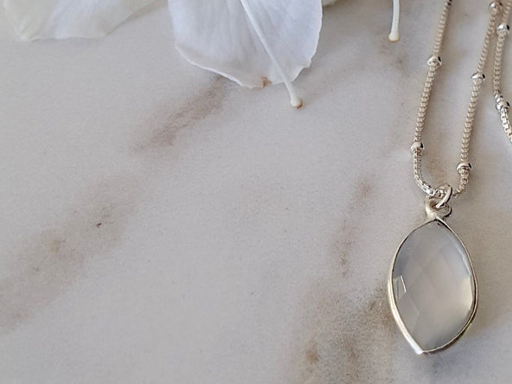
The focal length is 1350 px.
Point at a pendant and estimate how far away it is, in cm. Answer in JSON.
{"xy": [432, 286], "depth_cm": 15.6}
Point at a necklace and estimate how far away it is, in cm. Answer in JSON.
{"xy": [432, 243], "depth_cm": 15.9}
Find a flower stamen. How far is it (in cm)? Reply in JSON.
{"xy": [396, 0], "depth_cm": 17.1}
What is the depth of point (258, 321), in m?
0.156
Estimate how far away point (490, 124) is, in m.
0.173
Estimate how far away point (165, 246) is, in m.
0.160
